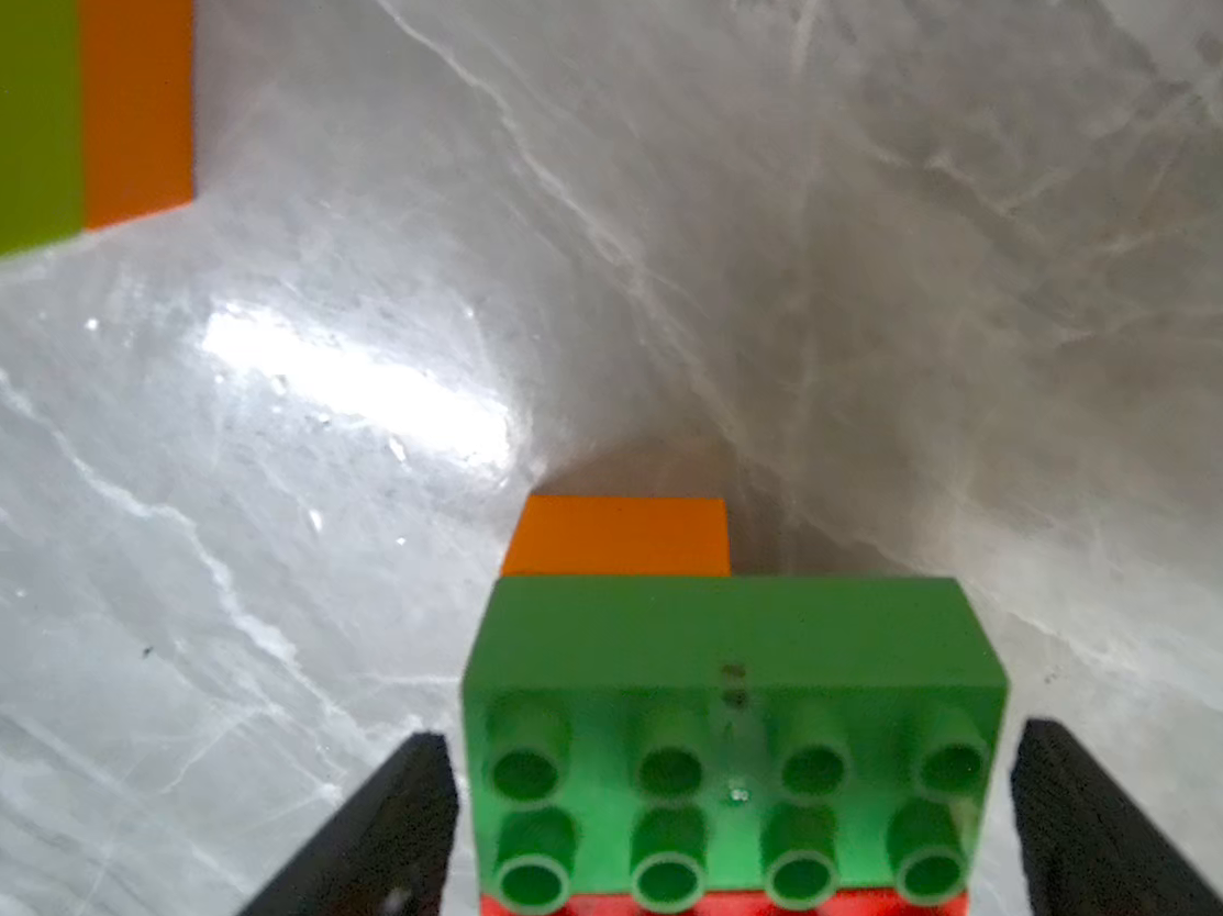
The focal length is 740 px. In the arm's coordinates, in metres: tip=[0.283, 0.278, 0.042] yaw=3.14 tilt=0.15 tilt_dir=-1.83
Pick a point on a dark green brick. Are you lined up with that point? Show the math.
Dark green brick: at (731, 669)
Spot straight below the gripper: (718, 776)
Error right in the image ≈ 0.001 m
Error up in the image ≈ 0.019 m
Image right, in the arm's axes = (cos(yaw), sin(yaw)) = (cos(3.14), sin(3.14)) = (-1.000, 0.002)
Image up, in the arm's axes = (-sin(yaw), cos(yaw)) = (-0.002, -1.000)
Move = error right * image right + error up * image up = 0.001 * (-1.000, 0.002) + 0.019 * (-0.002, -1.000) = (-0.001, -0.019) m
Goal = tip + move = (0.283, 0.278) + (-0.001, -0.019) = (0.282, 0.259) m
Length of the move = sqrt((-0.001)^2 + (-0.019)^2) = 0.019 m
Lined up (within 0.02 m)? 0.019 < 0.02, so yes
